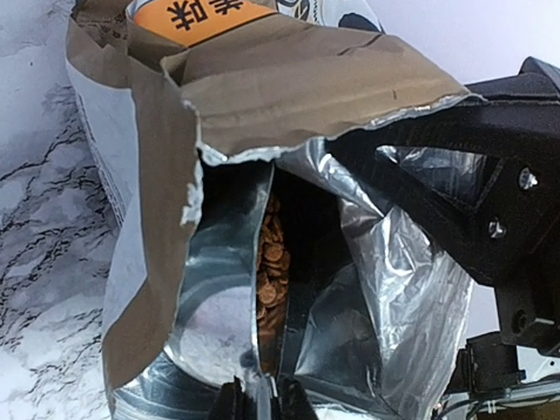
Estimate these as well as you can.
How far is the spot at pixel column 486, row 87 from where the picture was taken? Tell me briefly.
=> The camera is separated from the spot at pixel column 486, row 87 by 11.5 centimetres.
How far is the spot at pixel column 364, row 395 from where the picture was taken? Tell me briefly.
=> The camera is separated from the spot at pixel column 364, row 395 by 15.8 centimetres.
How far is the spot at pixel column 433, row 227 from where the picture was taken? Tell me briefly.
=> The camera is separated from the spot at pixel column 433, row 227 by 12.8 centimetres.
